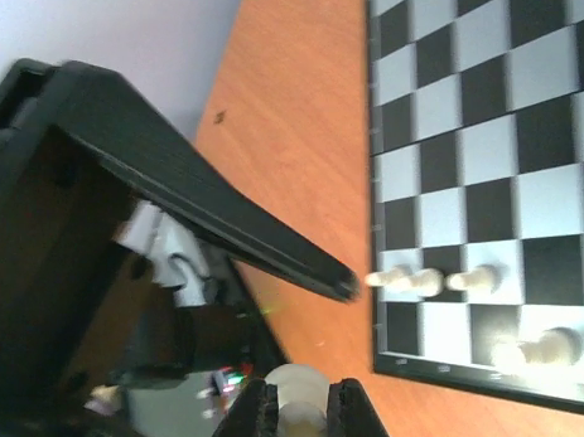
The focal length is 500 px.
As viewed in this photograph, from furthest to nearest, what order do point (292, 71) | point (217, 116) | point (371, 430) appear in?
point (217, 116) → point (292, 71) → point (371, 430)

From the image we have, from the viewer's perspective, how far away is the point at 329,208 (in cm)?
39.0

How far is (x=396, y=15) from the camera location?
321mm

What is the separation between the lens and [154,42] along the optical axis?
0.583 m

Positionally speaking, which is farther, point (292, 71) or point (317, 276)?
point (292, 71)

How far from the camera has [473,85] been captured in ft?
0.874

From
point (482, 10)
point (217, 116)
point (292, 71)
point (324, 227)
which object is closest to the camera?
point (482, 10)

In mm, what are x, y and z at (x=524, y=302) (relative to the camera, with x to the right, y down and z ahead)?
(111, 40, 232)

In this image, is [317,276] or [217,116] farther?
[217,116]

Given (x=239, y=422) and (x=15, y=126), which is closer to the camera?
(x=239, y=422)

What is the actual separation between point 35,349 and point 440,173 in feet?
0.729

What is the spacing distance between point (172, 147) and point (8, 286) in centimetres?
5.2

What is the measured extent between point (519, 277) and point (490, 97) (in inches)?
3.72

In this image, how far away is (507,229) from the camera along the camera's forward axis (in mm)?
242

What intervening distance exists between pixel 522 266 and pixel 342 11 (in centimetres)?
25.7

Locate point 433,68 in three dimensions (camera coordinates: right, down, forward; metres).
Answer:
(0.083, -0.088, 0.291)

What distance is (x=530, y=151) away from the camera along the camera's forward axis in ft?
0.772

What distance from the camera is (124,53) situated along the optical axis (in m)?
0.578

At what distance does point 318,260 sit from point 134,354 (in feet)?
1.031

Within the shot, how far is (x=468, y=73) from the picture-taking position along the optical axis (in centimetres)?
26.9

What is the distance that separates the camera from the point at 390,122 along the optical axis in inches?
12.50

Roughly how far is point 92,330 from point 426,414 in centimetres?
22.3

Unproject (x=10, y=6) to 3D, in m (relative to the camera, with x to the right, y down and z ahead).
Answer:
(-0.288, -0.217, 0.508)
